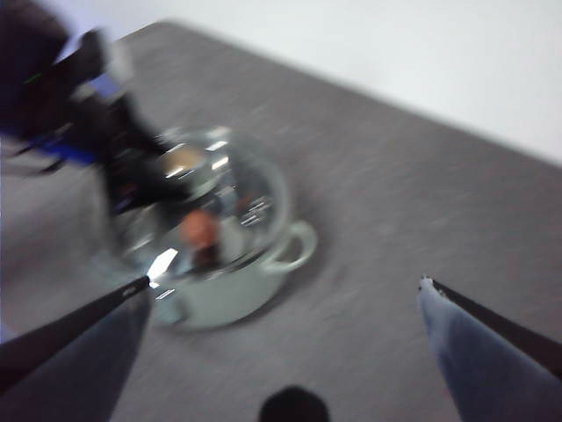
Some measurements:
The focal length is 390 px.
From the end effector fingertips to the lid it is 441 millimeters.
